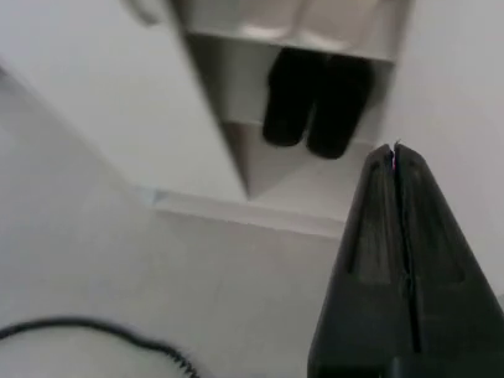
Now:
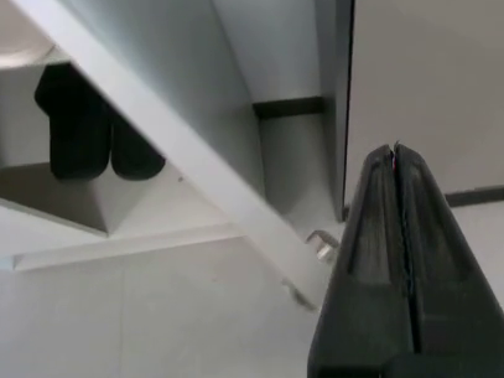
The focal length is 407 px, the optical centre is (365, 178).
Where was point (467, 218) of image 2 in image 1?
out of view
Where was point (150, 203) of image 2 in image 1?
[289, 184]
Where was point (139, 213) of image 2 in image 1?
[277, 189]
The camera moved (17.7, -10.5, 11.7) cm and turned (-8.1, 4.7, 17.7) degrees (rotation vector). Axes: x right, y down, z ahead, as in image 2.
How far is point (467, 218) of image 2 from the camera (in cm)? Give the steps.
Match in image 1: out of view, so can't triangulate
Depth by eye: about 103.0 cm
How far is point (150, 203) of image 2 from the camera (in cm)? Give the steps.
Match in image 1: (289, 184)
Lens distortion: small
Corrected for the turn = (289, 184) rotated by (8.1, -4.7, -17.7) degrees = (251, 155)
Parallax in x = 251 - 150 = 101 px
Pixels from centre = 251 - 365 = -114 px
Depth = (focal length * move right - pixels from centre * move ahead) / parallax = (407 * 17.7 - (-114) * 11.7) / 101 = (7203.9 - (-1333.8)) / 101 = 8537.7 / 101 = 84.5 cm
